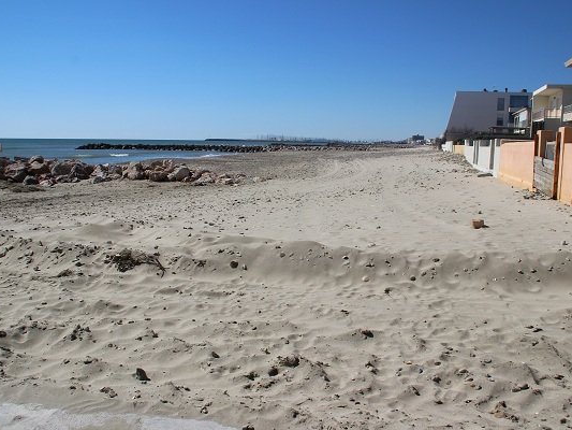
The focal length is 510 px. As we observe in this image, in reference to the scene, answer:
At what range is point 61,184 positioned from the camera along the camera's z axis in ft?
68.7

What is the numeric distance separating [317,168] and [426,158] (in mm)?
9131

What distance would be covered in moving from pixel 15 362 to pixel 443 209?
8.48 metres

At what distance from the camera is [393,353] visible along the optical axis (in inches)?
176

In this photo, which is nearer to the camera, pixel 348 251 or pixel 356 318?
pixel 356 318

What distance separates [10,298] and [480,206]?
8.74 meters

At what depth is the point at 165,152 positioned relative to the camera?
256ft

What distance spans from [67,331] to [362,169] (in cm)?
2240

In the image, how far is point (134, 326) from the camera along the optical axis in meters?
5.23

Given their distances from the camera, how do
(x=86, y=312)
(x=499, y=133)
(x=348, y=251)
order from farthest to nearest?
(x=499, y=133) > (x=348, y=251) > (x=86, y=312)

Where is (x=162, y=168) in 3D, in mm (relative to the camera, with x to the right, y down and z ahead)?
(-5845, -2212, 24252)

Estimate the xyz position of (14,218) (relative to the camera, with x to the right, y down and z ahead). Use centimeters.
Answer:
(-596, 8, 1128)

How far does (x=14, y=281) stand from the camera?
6.75 meters

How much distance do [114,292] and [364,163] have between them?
89.0 ft

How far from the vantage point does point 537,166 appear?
40.8ft

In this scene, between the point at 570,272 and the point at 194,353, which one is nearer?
the point at 194,353

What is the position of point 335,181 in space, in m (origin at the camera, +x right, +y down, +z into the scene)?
(1.91, -1.31, 19.66)

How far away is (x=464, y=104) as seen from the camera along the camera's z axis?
253ft

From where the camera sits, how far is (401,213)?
10284mm

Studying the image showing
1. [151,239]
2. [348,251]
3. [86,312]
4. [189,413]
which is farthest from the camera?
[151,239]

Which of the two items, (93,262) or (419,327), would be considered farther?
(93,262)

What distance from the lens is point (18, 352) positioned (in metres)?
4.77

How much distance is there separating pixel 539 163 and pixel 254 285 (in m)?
9.04
